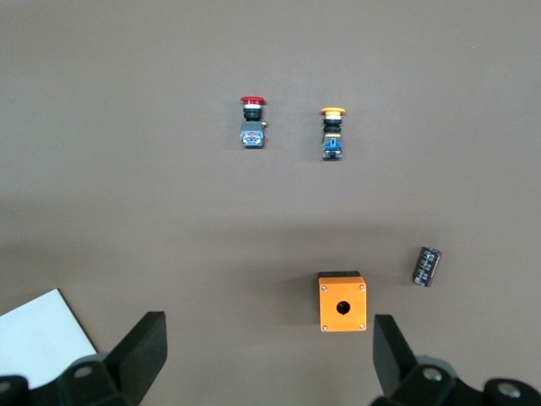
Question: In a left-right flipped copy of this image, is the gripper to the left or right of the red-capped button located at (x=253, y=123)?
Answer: Left

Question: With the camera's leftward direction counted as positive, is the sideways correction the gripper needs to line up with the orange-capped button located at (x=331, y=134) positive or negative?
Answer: Negative

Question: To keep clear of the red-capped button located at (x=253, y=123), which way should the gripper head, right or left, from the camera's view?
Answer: Right

